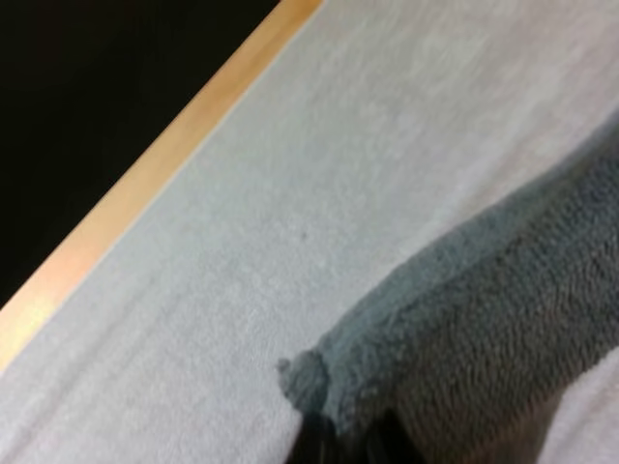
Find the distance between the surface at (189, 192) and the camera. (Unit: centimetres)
Roughly 52 centimetres.
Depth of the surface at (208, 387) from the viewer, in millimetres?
Roughly 446 millimetres.
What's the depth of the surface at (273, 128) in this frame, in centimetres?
Roughly 52 centimetres.
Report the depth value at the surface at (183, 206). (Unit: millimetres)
Roughly 516 millimetres.
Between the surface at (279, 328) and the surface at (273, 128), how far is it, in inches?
Roughly 7 inches.
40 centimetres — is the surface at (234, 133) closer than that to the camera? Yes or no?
No.
